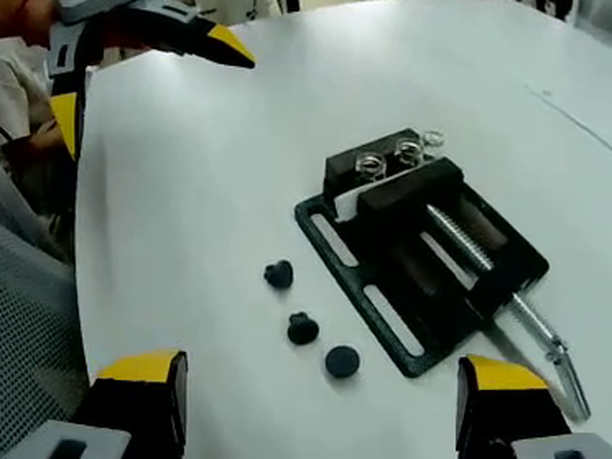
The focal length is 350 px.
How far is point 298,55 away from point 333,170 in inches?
12.37

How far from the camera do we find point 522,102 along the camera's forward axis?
0.368 meters

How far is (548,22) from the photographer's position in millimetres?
664

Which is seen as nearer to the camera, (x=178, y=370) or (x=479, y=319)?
(x=178, y=370)

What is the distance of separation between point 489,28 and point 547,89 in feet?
0.902

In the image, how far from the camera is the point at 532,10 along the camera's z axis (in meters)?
0.733

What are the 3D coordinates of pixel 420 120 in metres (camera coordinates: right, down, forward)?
(0.122, -0.114, 0.343)

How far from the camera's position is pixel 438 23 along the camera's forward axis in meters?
0.566

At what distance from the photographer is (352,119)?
349 millimetres

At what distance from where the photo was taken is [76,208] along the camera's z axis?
282mm

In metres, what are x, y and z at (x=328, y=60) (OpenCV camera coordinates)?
(0.031, -0.239, 0.449)

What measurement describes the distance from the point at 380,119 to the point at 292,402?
28.4cm

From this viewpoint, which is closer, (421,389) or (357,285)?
(421,389)

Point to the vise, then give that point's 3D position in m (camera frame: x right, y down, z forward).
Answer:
[425, 242], at (0.077, 0.010, 0.217)

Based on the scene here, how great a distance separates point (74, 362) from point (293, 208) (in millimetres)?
212

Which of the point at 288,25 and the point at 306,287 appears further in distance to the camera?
the point at 288,25

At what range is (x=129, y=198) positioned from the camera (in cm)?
28.8

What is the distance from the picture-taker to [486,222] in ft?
0.730
